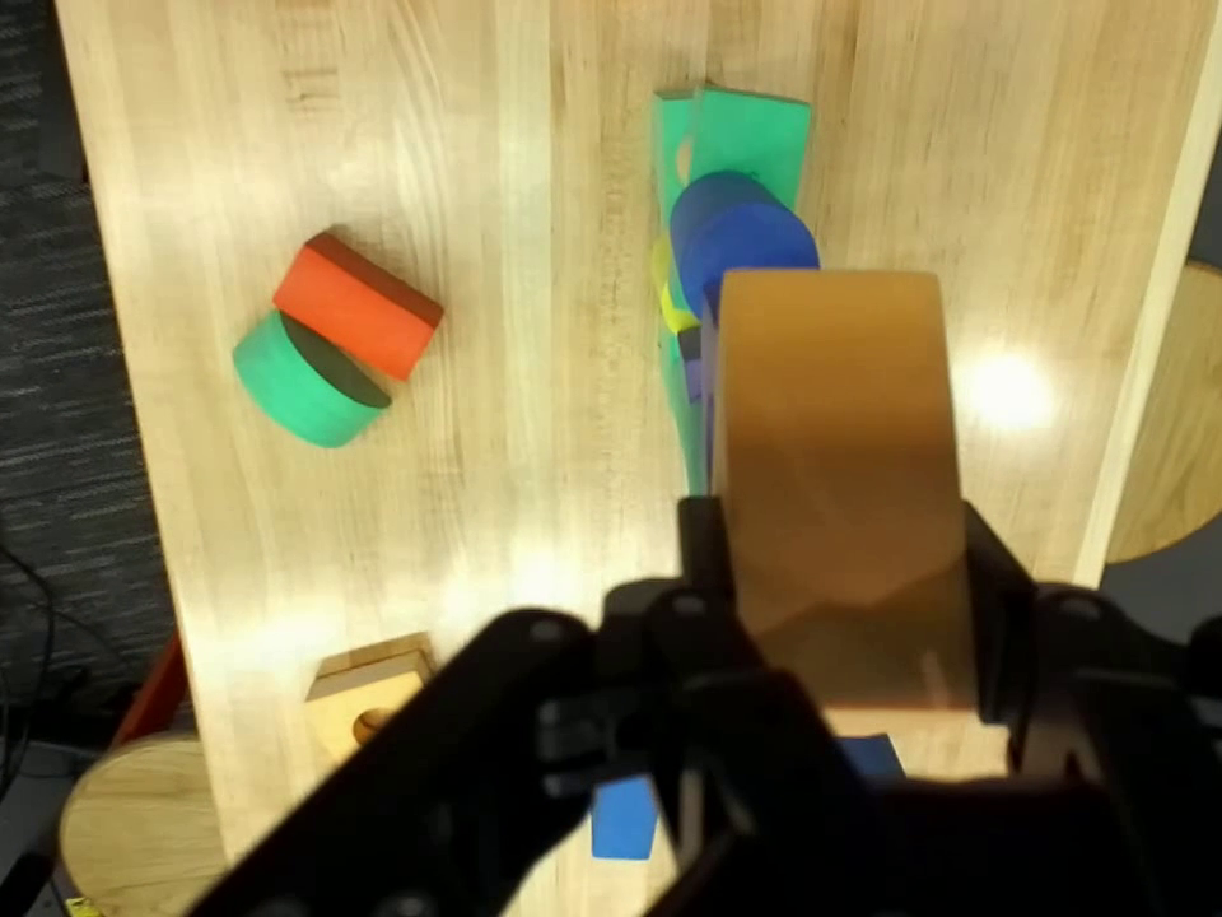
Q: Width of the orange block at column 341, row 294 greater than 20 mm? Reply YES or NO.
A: YES
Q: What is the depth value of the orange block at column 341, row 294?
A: ~47.1 cm
